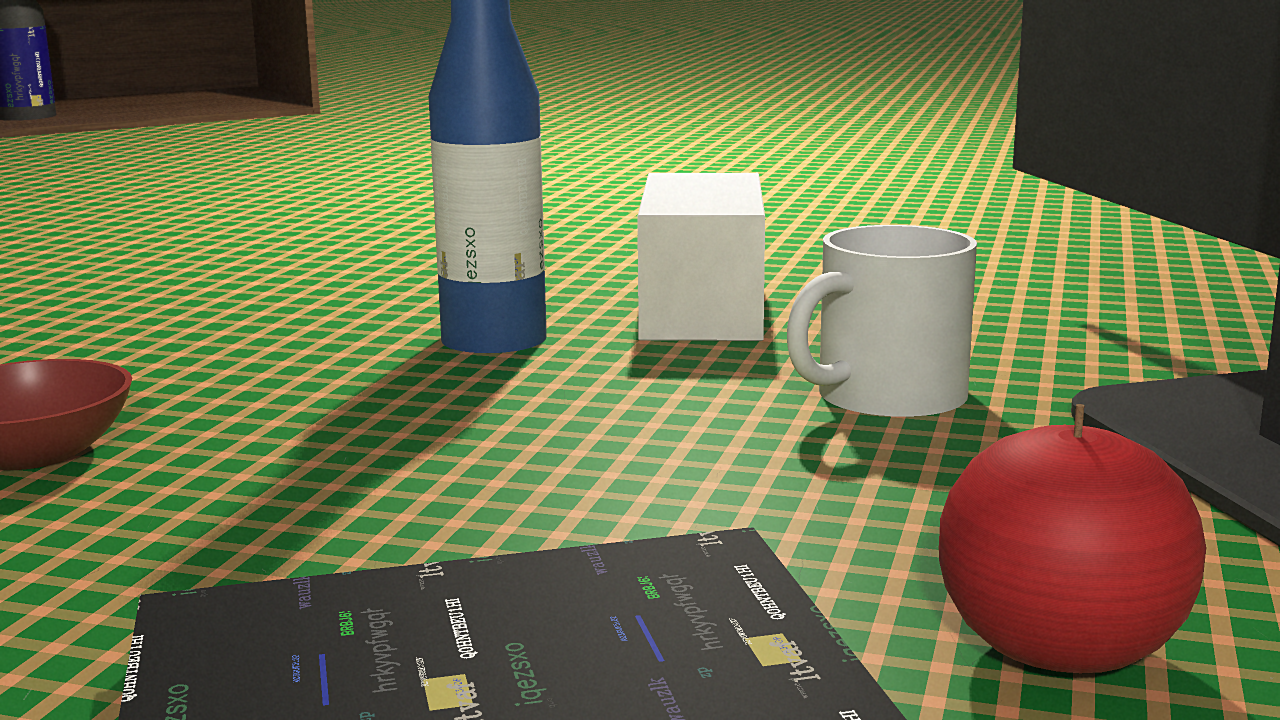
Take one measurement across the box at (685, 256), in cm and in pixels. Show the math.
Physical size ~ 7.0 cm
Edge pixels: (638, 256), (764, 256)
Size in pixels = 764 - 638 = 126 px
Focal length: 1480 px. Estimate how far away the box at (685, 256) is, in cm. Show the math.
Depth = focal length * physical size / size in pixels = 1480 * 7.0 / 126 = 82.2 cm
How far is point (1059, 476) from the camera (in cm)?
44.5
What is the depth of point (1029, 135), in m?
0.874
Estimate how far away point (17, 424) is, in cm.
62.2
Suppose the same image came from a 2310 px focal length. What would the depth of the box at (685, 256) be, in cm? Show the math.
Depth = focal length * physical size / size in pixels = 2310 * 7.0 / 126 = 128.3 cm
